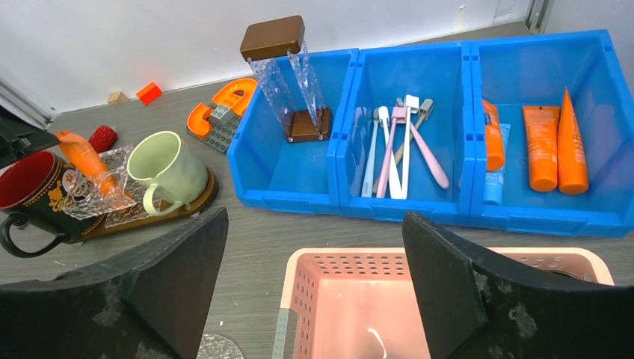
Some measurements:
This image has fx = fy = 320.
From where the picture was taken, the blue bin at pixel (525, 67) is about 17.3 in away.
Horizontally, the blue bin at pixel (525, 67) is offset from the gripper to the right.
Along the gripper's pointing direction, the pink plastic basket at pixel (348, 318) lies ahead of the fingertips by 1.4 in.
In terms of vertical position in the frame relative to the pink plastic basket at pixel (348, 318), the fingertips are further up.
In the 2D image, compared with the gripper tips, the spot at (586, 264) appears lower.
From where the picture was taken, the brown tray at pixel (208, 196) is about 20.2 in away.
